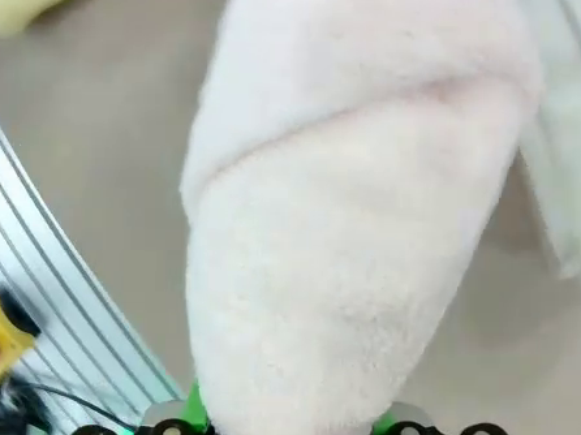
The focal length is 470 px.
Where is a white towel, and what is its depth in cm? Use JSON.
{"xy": [370, 97], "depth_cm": 8.2}
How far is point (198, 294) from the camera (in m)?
0.103
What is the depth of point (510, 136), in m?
0.088
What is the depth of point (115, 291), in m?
0.335
